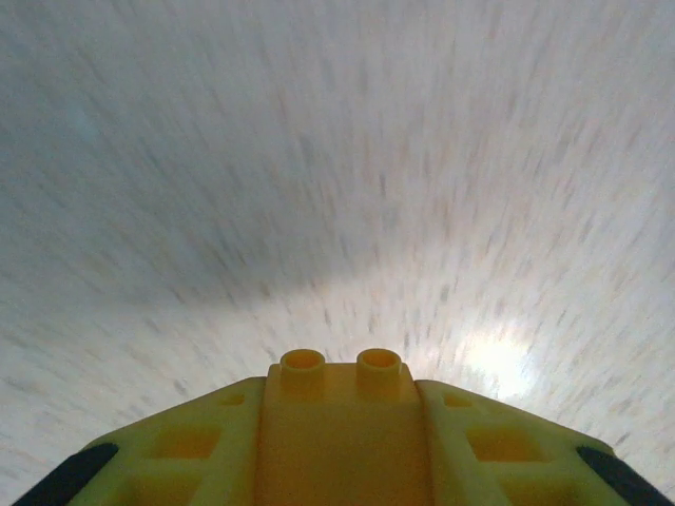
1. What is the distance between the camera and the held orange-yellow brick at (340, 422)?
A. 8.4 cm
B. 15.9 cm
A.
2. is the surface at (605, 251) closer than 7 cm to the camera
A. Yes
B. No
B.
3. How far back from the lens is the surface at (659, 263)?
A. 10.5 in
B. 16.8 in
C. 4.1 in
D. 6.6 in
D.
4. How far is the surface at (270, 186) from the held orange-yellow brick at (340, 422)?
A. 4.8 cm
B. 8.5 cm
B.
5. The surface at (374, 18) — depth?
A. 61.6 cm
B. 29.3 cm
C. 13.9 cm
C.
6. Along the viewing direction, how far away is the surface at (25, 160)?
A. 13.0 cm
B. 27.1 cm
A.
